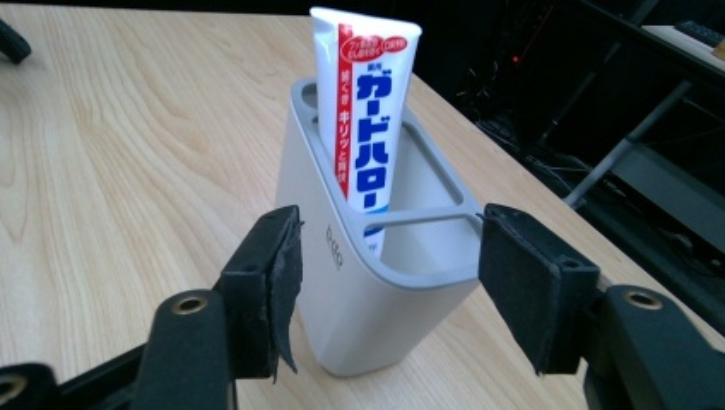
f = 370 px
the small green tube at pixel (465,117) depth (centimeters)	No small green tube in view
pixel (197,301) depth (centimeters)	6.4
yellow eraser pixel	Not in frame
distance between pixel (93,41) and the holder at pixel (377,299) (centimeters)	42.0
